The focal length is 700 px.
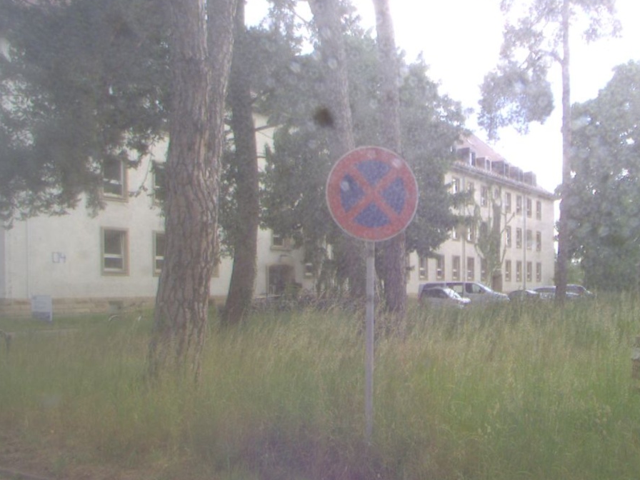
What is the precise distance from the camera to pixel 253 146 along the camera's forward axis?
18482 mm

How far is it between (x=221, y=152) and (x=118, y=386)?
261cm

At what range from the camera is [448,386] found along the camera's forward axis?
5291 mm

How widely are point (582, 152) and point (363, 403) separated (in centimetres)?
4557

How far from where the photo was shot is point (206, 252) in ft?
24.2

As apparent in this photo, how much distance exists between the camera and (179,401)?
582cm

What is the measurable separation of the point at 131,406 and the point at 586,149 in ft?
152

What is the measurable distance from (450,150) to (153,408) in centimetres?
2579

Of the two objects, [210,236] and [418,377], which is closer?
[418,377]

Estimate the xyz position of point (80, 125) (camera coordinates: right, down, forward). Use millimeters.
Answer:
(-3164, -1452, 10002)

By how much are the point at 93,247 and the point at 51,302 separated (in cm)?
562

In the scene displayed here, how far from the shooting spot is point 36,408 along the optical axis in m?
6.44

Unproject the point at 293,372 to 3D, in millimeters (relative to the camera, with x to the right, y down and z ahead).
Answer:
(-180, 937, 5156)

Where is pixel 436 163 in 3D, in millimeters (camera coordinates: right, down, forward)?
(4721, -2956, 27964)

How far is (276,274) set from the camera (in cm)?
4740

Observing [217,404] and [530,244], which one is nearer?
[217,404]

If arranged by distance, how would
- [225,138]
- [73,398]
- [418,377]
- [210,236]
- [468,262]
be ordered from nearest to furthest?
[418,377], [73,398], [210,236], [225,138], [468,262]

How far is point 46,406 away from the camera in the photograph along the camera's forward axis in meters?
6.58

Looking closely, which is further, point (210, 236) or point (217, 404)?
point (210, 236)

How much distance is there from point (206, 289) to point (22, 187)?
1096cm

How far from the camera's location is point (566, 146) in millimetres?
31561

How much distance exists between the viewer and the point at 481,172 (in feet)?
218

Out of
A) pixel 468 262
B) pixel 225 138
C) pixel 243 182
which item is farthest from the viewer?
pixel 468 262
